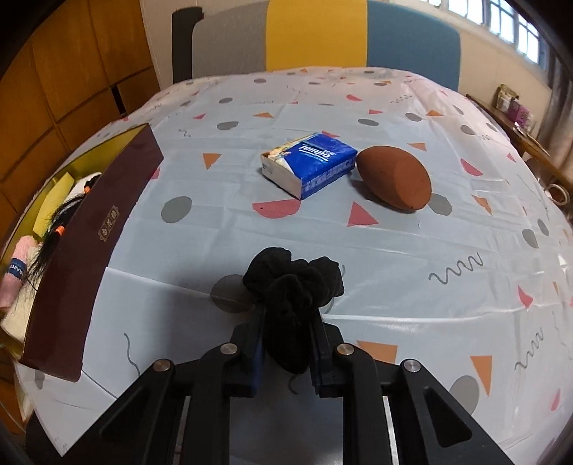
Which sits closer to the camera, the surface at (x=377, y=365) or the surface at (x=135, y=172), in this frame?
the surface at (x=377, y=365)
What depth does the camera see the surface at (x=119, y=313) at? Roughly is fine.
approx. 12 centimetres
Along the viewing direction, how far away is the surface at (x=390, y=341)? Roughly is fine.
approx. 11 centimetres
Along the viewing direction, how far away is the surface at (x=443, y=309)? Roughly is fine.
approx. 12 centimetres
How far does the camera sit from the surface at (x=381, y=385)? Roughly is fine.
approx. 6 centimetres
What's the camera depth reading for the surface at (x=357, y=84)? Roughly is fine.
approx. 38 centimetres
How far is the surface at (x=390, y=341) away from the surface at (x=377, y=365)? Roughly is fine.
approx. 5 centimetres
